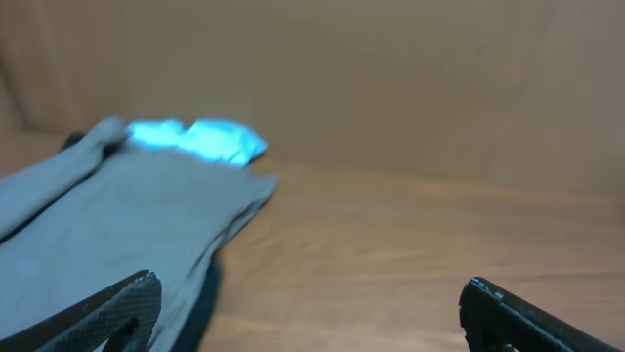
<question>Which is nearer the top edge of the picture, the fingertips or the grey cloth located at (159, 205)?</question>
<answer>the grey cloth located at (159, 205)</answer>
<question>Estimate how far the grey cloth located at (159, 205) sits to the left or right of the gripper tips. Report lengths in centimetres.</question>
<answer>17.1 cm left</answer>
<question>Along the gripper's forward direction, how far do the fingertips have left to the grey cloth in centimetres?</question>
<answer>about 23.1 cm</answer>
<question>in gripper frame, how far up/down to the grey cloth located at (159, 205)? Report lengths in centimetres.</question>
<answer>11.2 cm down</answer>
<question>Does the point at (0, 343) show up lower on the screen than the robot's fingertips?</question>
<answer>yes</answer>
